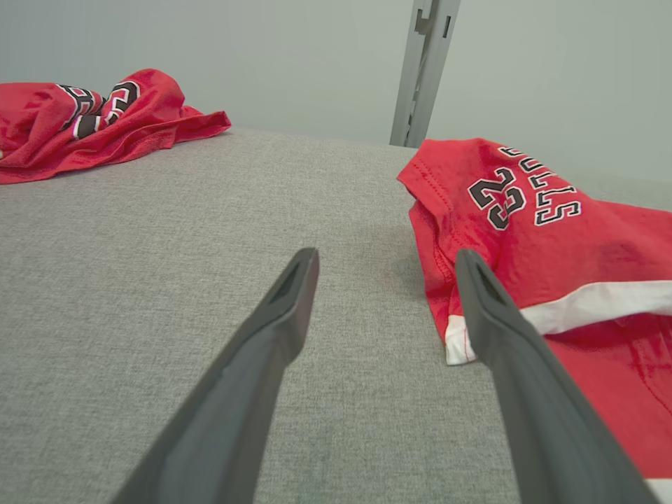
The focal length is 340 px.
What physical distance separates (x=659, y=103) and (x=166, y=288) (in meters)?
0.988

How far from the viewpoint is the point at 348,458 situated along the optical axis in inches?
6.02

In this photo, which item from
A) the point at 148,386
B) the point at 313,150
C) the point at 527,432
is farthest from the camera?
the point at 313,150

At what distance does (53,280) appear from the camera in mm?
212

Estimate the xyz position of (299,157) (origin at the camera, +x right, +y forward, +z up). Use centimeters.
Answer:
(-3.6, 35.7, 9.8)

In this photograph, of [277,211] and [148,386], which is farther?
[277,211]

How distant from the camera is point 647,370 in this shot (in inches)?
6.71

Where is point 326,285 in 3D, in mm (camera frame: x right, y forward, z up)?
(-5, 221, -21)

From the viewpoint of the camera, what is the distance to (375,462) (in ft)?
0.500

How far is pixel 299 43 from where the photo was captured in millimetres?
600

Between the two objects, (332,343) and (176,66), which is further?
(176,66)

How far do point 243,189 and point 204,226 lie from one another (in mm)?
55

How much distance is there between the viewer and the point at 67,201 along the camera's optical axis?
270 millimetres

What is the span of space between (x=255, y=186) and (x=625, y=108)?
0.829 meters

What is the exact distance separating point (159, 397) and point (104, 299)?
0.073 metres

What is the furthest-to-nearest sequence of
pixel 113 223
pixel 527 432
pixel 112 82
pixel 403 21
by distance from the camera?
pixel 112 82, pixel 403 21, pixel 113 223, pixel 527 432

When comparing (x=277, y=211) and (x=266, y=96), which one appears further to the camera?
(x=266, y=96)

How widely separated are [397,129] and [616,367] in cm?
61.6

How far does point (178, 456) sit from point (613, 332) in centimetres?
22.4

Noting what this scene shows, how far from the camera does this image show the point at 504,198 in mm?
195

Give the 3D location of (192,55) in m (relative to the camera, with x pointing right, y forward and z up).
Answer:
(-0.251, 0.615, 0.346)

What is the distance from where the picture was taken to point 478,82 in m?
0.635

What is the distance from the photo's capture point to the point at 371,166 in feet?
1.167
